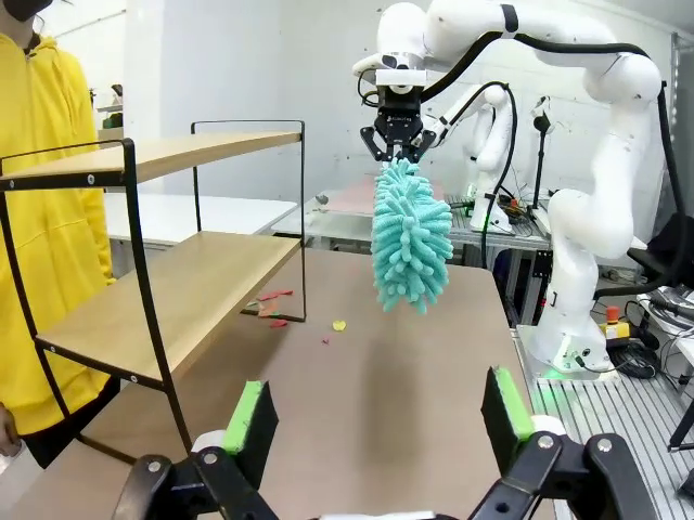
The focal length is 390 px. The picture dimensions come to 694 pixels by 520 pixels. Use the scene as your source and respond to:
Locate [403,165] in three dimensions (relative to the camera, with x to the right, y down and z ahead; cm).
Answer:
(6.0, -14.1, 46.6)

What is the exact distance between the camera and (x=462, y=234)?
181.9 cm

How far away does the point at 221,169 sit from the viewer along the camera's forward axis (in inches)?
93.69

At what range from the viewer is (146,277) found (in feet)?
0.873

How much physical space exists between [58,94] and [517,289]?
2.262m

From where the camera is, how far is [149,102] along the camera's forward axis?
1667 mm

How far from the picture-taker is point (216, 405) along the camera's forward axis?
19.52 inches

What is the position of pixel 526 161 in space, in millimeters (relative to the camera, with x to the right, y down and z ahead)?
(1263, -871, 2617)

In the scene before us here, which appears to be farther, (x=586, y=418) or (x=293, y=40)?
(x=293, y=40)

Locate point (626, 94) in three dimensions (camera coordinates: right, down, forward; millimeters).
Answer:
(518, -354, 562)

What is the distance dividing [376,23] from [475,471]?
11.151 ft

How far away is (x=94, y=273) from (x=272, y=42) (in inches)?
112.64

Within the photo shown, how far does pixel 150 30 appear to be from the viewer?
1.490 meters

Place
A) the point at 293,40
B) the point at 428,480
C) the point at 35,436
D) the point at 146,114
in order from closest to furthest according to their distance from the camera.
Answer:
the point at 428,480, the point at 35,436, the point at 146,114, the point at 293,40

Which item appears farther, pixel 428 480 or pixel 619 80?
pixel 619 80

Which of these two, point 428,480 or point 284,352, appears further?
point 284,352

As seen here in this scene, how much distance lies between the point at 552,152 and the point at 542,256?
1724mm

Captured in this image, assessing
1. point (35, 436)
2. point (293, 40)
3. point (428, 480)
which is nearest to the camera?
point (428, 480)

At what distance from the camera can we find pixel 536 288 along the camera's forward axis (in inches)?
73.90

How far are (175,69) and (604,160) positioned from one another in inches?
78.12

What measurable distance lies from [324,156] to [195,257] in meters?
3.004

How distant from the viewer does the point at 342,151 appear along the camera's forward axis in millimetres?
3326

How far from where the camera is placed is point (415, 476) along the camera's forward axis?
1.332 ft
